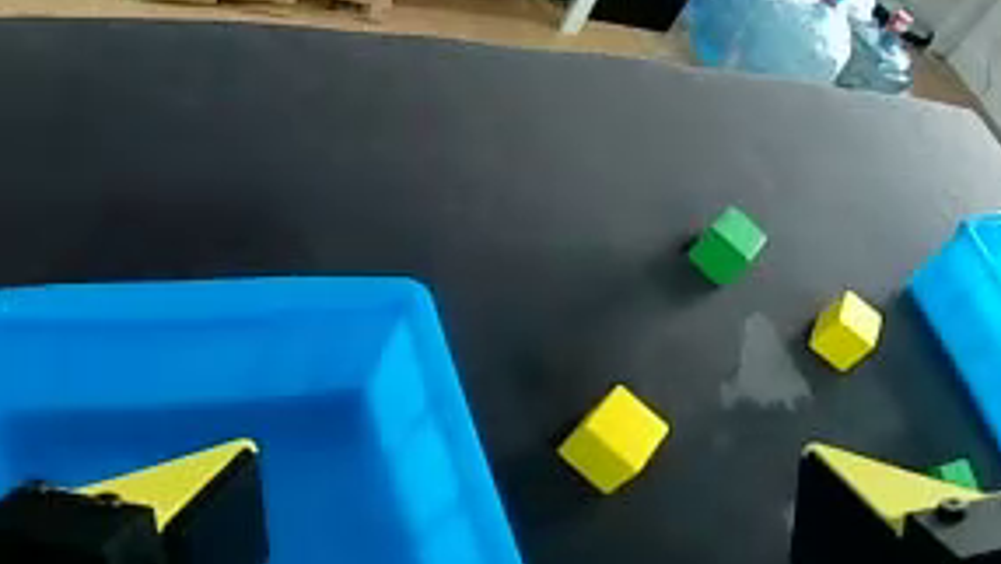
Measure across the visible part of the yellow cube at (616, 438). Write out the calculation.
Real span ≈ 3.9 cm
Opposite edges: (584, 474), (646, 407)
Span in the image = √((646 − 584)² + (474 − 407)²) = 91 px
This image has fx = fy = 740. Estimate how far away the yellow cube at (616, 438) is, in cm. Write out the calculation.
Depth = focal length × real span ÷ span in the image = 740 × 3.9 ÷ 91 = 31.7 cm
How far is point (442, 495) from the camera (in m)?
0.234
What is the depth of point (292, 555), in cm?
23.4
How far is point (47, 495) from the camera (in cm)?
6.9
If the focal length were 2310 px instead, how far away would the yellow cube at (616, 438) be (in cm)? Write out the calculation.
Depth = focal length × real span ÷ span in the image = 2310 × 3.9 ÷ 91 = 99.0 cm
